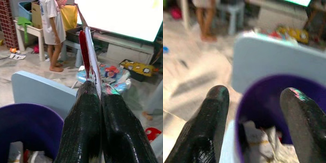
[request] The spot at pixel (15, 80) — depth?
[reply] 502mm.
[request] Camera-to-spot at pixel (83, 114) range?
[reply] 60mm.
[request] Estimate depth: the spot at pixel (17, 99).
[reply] 543mm.
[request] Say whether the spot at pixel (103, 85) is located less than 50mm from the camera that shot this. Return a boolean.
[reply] False
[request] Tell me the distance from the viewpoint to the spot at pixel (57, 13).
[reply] 1300mm.
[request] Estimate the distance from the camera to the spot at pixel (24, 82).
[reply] 483mm.
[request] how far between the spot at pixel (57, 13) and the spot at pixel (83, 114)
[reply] 1422mm.
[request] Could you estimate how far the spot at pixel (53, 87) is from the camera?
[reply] 426mm.
